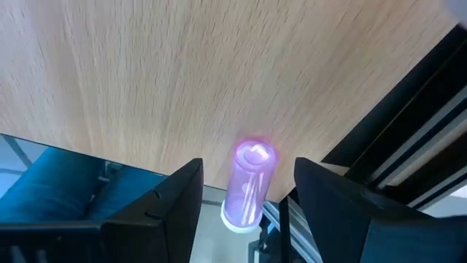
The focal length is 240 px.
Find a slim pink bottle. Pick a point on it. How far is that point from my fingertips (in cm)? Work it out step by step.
Where the fingertips would meet: at (255, 172), depth ≈ 10.9 cm
Slim pink bottle: at (255, 159), depth ≈ 12.7 cm
Ahead = object depth - fingertip depth = 12.7 - 10.9 = 1.8 cm
Right of the fingertips ≈ 0.2 cm
Down from the fingertips ≈ -0.4 cm
Straight-line distance = √(ahead² + right² + down²) = √(1.8² + 0.2² + (-0.4)²) = 1.9 cm
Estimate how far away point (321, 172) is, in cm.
8.7
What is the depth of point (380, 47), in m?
0.088
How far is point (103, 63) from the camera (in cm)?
10.3
